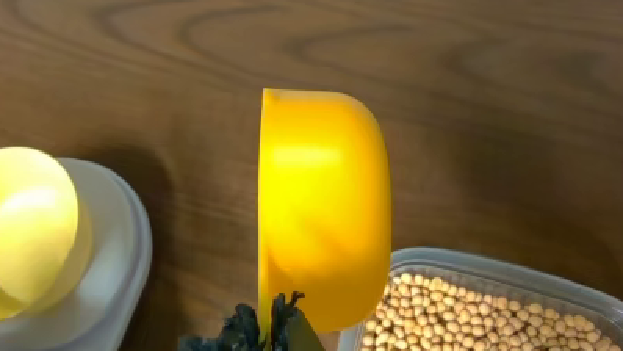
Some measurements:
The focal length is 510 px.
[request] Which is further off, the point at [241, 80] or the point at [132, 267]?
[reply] The point at [241, 80].
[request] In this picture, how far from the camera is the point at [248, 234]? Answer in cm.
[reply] 38.4 centimeters.
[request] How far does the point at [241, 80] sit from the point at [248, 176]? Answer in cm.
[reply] 9.1 centimeters.
